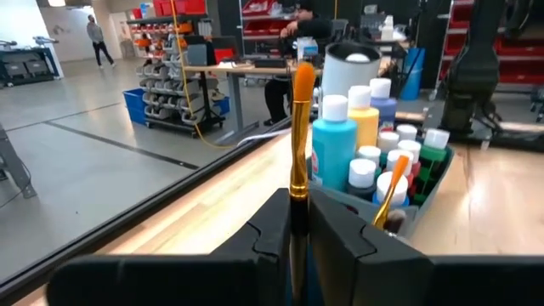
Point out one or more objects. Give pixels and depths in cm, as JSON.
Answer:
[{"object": "paintbrush", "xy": [299, 127], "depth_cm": 9.7}, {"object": "gold ferrule", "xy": [298, 174], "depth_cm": 9.8}]

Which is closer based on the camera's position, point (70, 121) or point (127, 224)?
point (127, 224)

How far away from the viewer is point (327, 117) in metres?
0.296

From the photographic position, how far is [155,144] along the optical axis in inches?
114.61

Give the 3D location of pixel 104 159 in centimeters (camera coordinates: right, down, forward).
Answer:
(-163.1, 3.7, 261.8)

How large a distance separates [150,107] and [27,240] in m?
2.000

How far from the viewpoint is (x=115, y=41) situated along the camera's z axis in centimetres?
546.0

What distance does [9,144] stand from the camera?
6.469 ft

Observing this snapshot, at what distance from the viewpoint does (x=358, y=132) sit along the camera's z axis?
332 millimetres

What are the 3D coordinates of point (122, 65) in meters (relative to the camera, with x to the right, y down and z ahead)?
(-3.168, -1.874, 5.710)

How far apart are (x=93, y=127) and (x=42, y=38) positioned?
3.111 metres

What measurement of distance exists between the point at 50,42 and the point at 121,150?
13.277ft

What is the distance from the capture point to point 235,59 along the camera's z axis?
8.441ft

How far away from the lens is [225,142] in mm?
2860

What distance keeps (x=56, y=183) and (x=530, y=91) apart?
5.233 metres

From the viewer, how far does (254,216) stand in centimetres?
8.0

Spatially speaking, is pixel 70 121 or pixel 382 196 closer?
pixel 382 196

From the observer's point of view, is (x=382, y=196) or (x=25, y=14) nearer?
(x=382, y=196)
